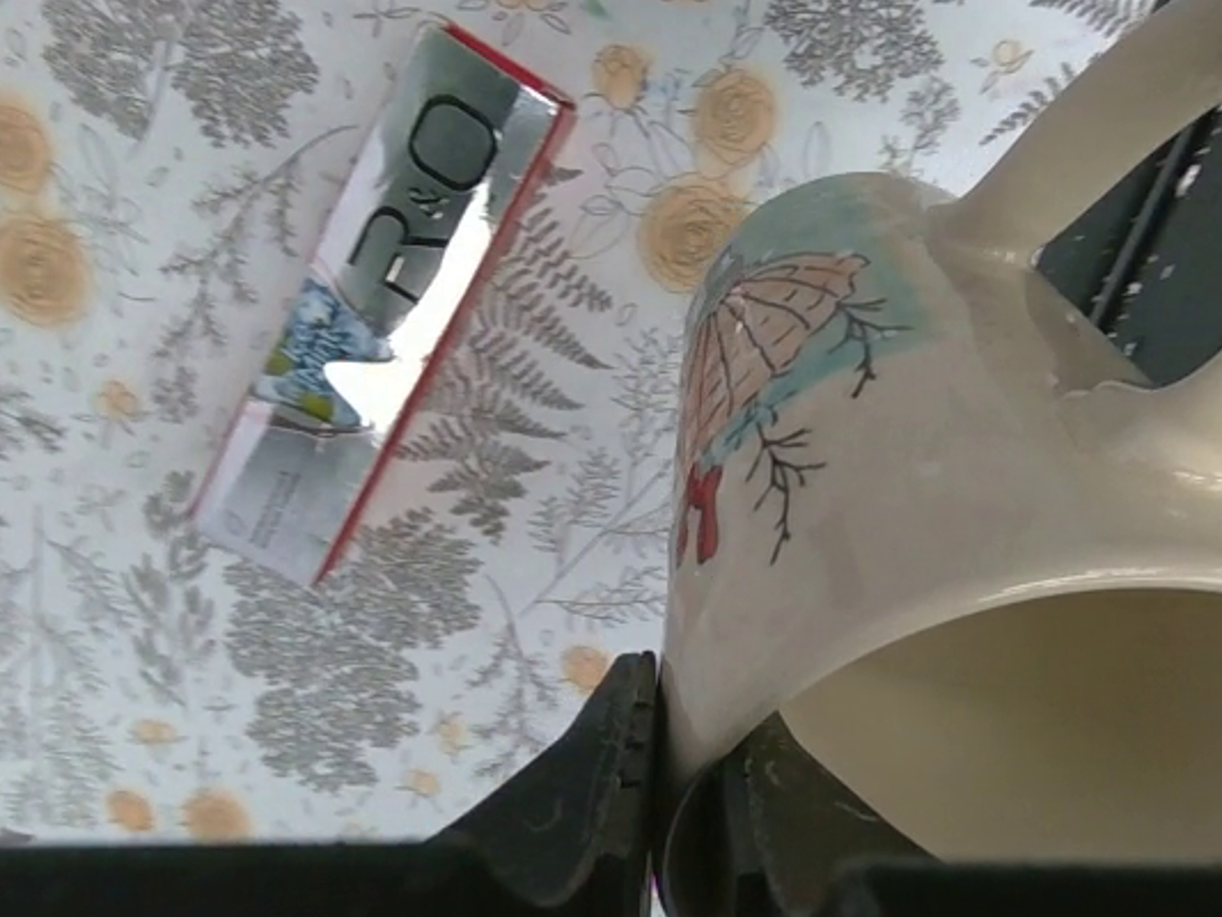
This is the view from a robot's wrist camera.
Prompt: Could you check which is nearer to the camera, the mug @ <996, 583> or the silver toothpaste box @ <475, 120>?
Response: the mug

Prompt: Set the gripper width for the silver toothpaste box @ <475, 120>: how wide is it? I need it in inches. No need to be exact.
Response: 2 inches

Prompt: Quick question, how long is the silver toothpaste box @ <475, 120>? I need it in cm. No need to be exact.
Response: 19 centimetres

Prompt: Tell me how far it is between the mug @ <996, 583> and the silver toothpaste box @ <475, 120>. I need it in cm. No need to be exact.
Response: 26 centimetres

